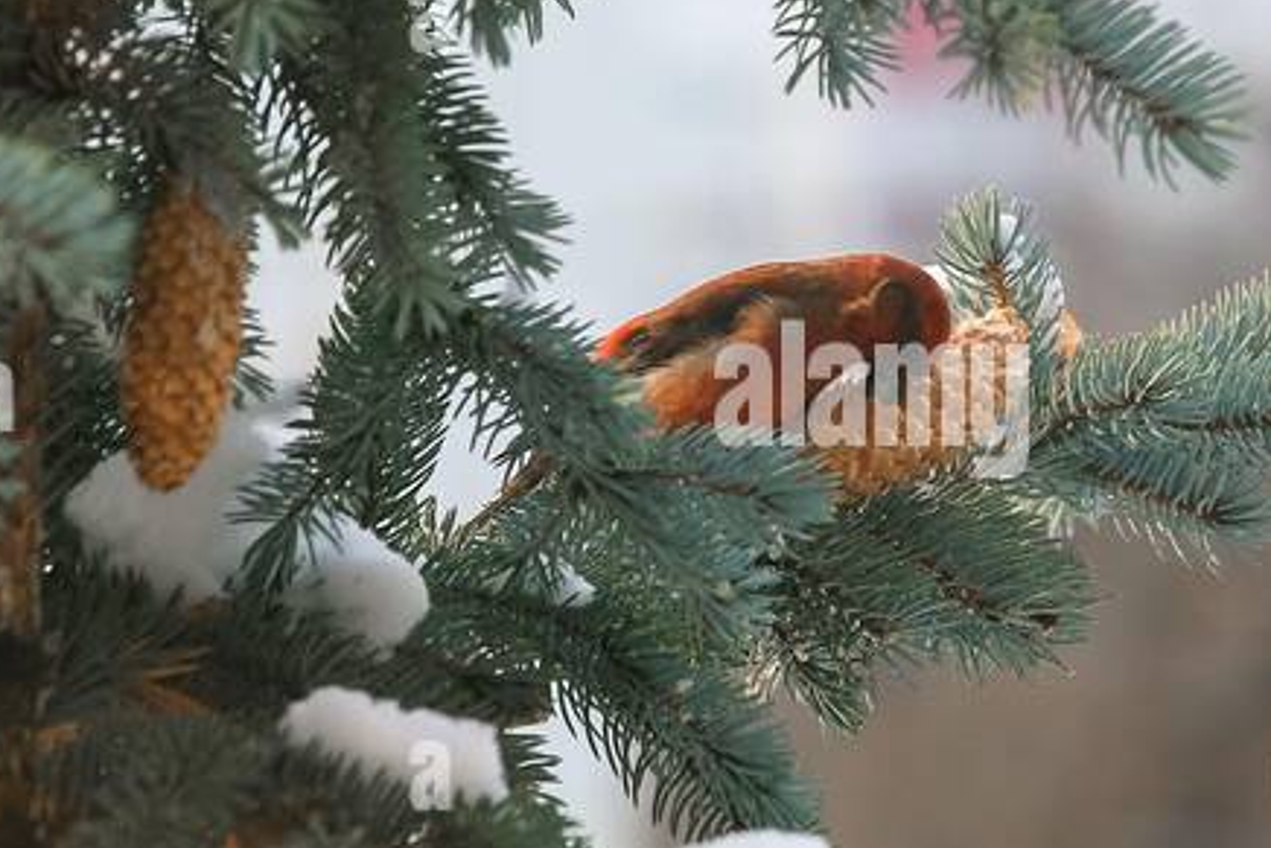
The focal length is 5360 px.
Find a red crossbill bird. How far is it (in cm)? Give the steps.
Location: (768, 339)
Edge pixels: (494, 496), (937, 281)
Span in pixels = √((937 − 494)² + (496 − 281)²) = 492 px
Real span ≈ 15.4 cm
Depth = focal length × real span ÷ span in pixels = 5360 × 15.4 ÷ 492 = 167.8 cm
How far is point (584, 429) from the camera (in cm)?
153.3
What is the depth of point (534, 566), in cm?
161.3
